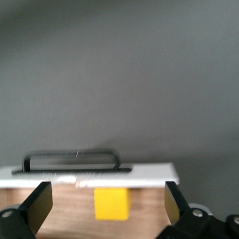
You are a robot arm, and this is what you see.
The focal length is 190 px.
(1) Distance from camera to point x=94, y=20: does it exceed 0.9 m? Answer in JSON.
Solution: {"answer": false}
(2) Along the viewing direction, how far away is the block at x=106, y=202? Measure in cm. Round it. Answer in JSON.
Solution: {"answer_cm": 29}
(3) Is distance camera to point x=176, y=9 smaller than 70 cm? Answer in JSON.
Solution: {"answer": true}
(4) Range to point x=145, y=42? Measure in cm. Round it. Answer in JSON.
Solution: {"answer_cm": 42}
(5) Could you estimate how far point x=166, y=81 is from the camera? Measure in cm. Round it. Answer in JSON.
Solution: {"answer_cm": 42}
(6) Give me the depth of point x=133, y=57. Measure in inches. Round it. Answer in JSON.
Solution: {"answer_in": 17}
